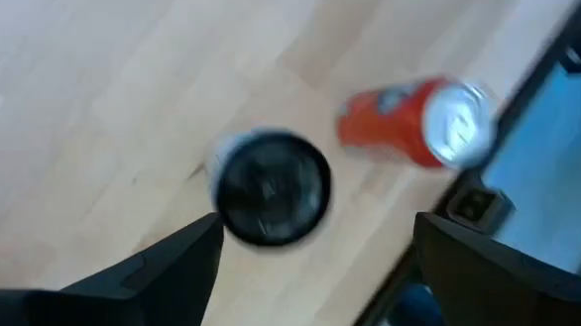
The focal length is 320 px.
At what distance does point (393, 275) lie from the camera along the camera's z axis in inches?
14.02

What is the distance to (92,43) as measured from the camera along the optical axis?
0.816 ft

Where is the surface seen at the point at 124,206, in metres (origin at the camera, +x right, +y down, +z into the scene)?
(-0.141, 0.037, 0.268)

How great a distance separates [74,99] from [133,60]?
0.055 metres

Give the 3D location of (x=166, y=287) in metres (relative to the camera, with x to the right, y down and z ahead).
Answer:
(-0.026, 0.026, 0.067)

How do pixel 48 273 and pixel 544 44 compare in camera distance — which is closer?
pixel 48 273

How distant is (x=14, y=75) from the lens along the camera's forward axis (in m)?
0.236

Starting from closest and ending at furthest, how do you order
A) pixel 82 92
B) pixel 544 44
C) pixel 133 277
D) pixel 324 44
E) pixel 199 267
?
pixel 133 277 < pixel 199 267 < pixel 82 92 < pixel 324 44 < pixel 544 44

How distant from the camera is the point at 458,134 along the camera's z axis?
208 mm

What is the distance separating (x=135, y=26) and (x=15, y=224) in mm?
184

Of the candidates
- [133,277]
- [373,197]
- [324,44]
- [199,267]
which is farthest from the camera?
[373,197]

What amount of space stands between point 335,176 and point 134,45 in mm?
213

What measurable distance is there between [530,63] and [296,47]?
0.286m

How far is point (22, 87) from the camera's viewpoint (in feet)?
0.782

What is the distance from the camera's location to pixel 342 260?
0.335 meters

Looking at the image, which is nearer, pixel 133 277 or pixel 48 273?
pixel 133 277

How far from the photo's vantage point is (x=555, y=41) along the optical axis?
0.383 m

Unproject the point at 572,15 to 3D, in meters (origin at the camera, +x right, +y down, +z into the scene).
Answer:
(0.334, -0.175, 0.385)

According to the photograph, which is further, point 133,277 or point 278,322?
point 278,322

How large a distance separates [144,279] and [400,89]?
21.2 centimetres

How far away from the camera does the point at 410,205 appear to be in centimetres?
35.2

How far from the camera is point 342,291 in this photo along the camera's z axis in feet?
1.115

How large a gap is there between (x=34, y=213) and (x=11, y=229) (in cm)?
2.0
